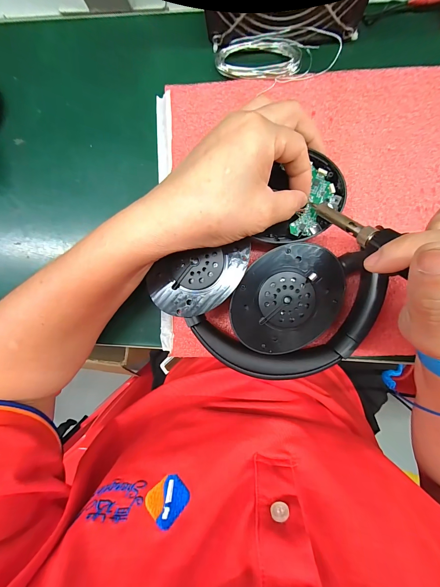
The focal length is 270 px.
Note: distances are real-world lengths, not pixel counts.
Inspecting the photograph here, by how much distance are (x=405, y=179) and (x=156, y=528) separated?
30.2 cm

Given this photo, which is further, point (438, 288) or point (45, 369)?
point (45, 369)

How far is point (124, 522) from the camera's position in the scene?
15.9 cm

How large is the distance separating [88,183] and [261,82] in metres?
0.18

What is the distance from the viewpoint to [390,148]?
0.22m

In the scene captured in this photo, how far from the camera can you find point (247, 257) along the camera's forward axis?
0.634ft

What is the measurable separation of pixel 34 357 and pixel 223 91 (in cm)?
25.8

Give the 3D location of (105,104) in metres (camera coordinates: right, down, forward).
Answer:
(-0.107, -0.175, 0.248)

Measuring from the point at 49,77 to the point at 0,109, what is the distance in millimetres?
55

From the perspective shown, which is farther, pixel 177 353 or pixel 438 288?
pixel 177 353

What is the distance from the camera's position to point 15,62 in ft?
0.83

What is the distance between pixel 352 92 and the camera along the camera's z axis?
0.713 feet

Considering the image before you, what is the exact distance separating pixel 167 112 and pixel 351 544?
1.130 ft

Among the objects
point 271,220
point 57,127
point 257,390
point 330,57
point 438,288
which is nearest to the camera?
point 438,288

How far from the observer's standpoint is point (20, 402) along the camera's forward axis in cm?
20.7

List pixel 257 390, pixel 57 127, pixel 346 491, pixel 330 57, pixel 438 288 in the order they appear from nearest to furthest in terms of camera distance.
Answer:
pixel 438 288 → pixel 346 491 → pixel 330 57 → pixel 57 127 → pixel 257 390

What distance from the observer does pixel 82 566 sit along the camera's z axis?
13.9 cm

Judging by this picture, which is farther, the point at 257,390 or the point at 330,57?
the point at 257,390

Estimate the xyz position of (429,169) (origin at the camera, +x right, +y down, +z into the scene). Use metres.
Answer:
(0.167, -0.099, 0.214)

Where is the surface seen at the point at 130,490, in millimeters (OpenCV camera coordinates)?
(-59, 130, 177)

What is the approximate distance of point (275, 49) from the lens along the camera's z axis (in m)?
0.23

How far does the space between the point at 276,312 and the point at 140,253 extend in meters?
0.10

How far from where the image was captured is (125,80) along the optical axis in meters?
0.25
